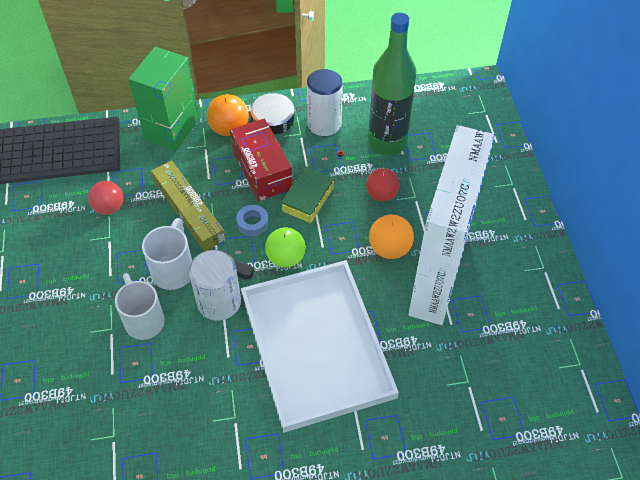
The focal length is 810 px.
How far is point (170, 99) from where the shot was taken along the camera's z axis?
4.756ft

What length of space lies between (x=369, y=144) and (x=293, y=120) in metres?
0.16

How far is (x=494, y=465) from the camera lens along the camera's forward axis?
120.5 cm

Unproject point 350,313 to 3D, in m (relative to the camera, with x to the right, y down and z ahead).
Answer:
(0.051, 0.123, 1.345)

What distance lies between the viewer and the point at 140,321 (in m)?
1.27

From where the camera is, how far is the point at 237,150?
4.892ft

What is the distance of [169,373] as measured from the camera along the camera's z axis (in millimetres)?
1288

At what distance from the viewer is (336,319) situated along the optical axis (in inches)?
52.71

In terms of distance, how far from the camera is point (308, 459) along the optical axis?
1210 mm

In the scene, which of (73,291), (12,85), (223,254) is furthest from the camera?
(12,85)

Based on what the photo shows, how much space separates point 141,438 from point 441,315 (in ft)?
1.67

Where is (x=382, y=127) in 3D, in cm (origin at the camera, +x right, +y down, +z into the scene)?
(11.5, -20.6, 147.8)

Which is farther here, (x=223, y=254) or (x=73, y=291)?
(x=73, y=291)

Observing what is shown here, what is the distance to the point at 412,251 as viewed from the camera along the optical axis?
1.42 meters

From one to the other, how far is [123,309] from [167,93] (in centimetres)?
39.4

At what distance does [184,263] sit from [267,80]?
58.63 inches

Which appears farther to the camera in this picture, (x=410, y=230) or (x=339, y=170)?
(x=339, y=170)
